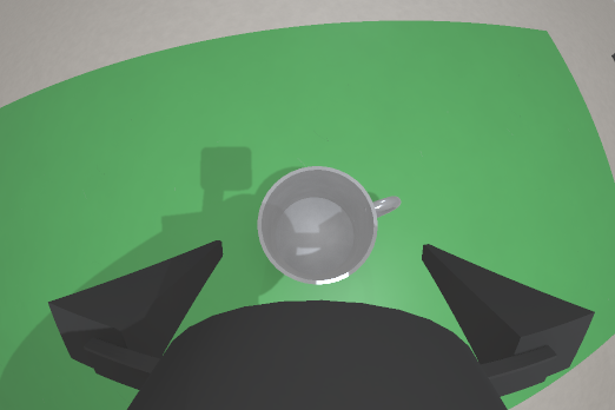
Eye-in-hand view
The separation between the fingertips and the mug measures 17.9cm.
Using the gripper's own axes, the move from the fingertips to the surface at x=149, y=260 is 20.4cm left, 8.9cm down and 14.3cm forward.
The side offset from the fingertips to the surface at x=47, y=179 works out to 41.5cm left.
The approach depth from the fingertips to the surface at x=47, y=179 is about 17.2cm.
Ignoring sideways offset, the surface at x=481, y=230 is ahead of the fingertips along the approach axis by 18.2cm.
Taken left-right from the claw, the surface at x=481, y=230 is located 19.5cm right.
